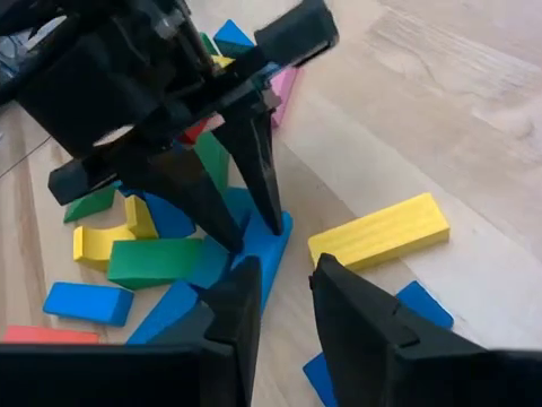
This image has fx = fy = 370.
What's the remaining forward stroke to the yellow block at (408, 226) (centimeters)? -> Projected onto the approach axis, the distance from the fingertips to the yellow block at (408, 226) comes to 8.0 centimeters.
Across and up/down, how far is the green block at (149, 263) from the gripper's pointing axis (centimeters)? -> The alignment correction needed for the green block at (149, 263) in the end effector's frame is 8.6 centimeters left and 7.3 centimeters down.
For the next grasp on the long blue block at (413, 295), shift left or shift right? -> The side of the gripper that the long blue block at (413, 295) is on is the right.
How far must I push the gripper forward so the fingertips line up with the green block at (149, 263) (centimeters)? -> Along the tool axis, the green block at (149, 263) sits beyond the tool tip by 13.0 centimeters.
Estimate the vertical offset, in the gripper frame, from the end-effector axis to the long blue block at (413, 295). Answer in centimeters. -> The up/down move of the end effector in its own frame that lines it up with the long blue block at (413, 295) is 4.7 centimeters down.
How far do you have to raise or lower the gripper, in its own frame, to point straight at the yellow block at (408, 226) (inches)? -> The gripper's vertical error to the yellow block at (408, 226), expressed in its own frame, is 0.9 inches down.
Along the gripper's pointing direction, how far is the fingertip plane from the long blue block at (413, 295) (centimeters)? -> The forward distance from the fingertips along the tool axis to the long blue block at (413, 295) is 5.3 centimeters.
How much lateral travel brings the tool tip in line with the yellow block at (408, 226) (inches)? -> In the left-right direction, the yellow block at (408, 226) is displaced from the claw by 2.7 inches right.
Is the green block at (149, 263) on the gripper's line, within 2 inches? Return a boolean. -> false
